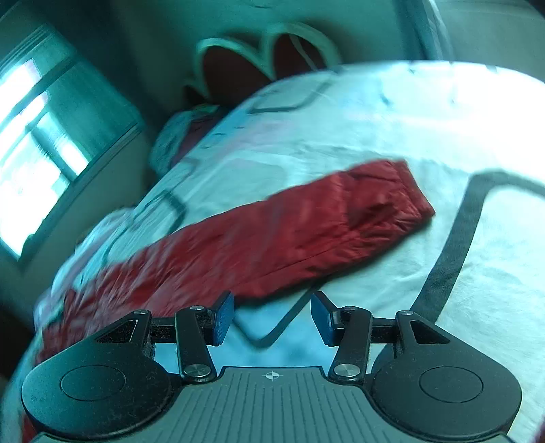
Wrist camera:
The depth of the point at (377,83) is 39cm.
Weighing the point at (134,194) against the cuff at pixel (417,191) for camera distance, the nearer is the cuff at pixel (417,191).
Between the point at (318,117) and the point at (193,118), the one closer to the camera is the point at (318,117).
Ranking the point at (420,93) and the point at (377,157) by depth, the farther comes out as the point at (420,93).
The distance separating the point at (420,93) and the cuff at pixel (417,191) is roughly 25cm.
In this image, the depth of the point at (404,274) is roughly 17cm.
